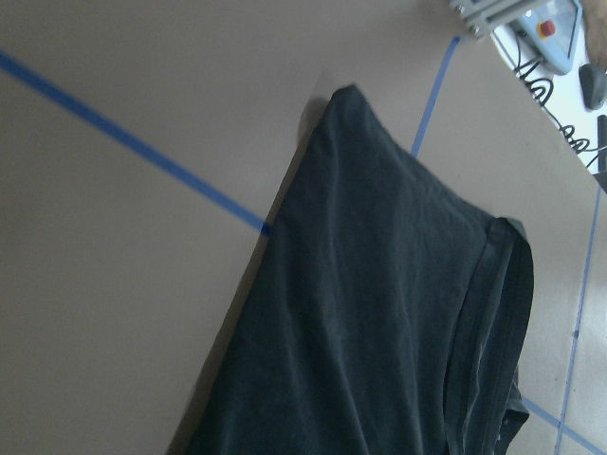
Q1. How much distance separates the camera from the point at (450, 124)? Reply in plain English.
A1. About 20 inches.

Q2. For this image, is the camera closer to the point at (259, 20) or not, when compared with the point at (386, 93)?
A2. yes

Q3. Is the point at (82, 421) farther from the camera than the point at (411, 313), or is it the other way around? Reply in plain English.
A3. It's the point at (411, 313).

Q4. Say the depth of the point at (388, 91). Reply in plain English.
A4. Depth: 17 inches.

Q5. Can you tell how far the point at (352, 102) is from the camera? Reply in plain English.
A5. That's 16 inches.

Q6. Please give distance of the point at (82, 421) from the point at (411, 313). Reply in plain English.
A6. Roughly 11 inches in a straight line.

